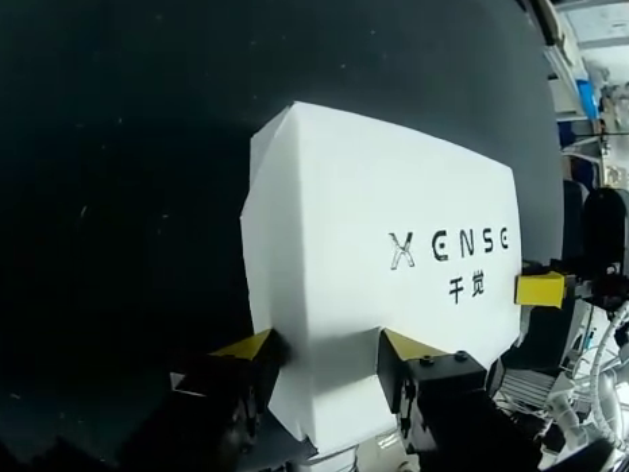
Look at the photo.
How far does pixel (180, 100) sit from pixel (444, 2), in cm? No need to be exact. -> roughly 29 centimetres
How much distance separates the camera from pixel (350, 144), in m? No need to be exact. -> roughly 0.11 metres
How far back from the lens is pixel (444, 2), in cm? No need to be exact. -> roughly 21 centimetres
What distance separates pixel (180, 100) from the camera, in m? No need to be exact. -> roughly 0.11 metres
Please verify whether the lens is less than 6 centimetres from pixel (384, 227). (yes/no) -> no
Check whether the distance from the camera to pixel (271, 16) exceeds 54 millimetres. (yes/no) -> yes
